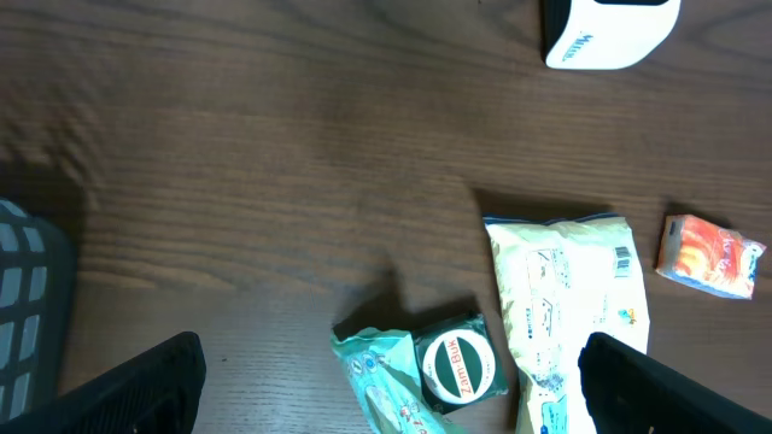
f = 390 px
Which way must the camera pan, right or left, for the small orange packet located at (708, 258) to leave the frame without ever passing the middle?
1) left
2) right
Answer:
1
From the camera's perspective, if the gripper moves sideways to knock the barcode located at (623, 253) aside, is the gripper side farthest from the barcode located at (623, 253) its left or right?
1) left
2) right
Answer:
1
